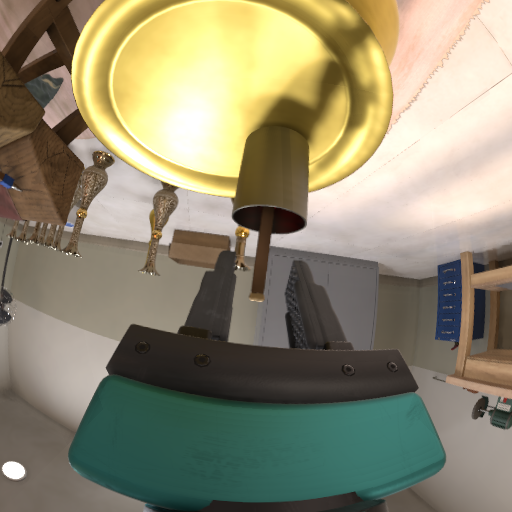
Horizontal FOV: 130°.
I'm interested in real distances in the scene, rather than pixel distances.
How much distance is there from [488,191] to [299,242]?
3.681ft

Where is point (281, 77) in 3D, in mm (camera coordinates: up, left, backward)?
(104, -15, -103)

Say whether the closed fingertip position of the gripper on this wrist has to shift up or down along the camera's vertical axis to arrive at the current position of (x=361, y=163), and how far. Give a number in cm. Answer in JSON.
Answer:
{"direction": "up", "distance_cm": 8.3}

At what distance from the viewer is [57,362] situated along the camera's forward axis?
164.9 cm

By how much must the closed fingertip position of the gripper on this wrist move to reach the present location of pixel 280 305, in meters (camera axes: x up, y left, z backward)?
(-0.327, -0.164, -1.366)

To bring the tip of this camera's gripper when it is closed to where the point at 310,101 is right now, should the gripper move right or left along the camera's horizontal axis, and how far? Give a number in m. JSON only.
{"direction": "right", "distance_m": 0.031}

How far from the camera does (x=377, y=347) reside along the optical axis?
6.411 ft

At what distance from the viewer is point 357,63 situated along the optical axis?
0.074m

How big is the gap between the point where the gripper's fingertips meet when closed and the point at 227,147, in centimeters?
11.0

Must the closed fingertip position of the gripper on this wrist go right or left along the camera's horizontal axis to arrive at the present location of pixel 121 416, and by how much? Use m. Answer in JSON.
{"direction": "left", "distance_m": 0.034}

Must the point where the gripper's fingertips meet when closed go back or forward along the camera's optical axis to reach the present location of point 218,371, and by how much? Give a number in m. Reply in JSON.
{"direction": "back", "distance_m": 0.099}

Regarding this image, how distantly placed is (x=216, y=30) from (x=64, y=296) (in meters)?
2.766

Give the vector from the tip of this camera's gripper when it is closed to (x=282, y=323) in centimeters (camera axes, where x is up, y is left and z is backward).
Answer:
(-44.9, -17.7, -134.1)

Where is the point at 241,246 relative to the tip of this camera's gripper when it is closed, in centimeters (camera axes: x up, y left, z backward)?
(4.0, 4.7, -52.6)

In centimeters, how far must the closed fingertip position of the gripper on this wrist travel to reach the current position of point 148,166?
15.2

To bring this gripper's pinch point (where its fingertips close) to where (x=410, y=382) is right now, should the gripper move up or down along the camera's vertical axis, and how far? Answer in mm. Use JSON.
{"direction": "down", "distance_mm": 29}

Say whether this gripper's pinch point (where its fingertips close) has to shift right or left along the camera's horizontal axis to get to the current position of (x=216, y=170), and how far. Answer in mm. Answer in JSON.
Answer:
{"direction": "left", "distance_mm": 44}

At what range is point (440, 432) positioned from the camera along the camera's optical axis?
1.150 metres

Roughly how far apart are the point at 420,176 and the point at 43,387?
3.759m

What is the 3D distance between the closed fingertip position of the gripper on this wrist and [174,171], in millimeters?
142
